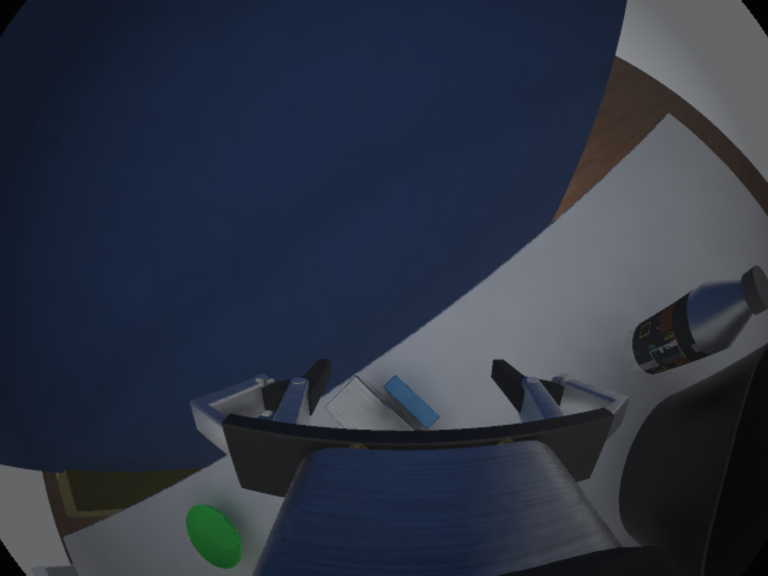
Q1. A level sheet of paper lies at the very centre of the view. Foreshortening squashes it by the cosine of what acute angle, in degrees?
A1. about 26°

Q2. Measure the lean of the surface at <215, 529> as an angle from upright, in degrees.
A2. about 89°

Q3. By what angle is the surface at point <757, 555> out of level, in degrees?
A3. about 84°

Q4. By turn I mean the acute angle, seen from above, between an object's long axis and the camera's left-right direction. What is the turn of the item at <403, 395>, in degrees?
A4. about 46°

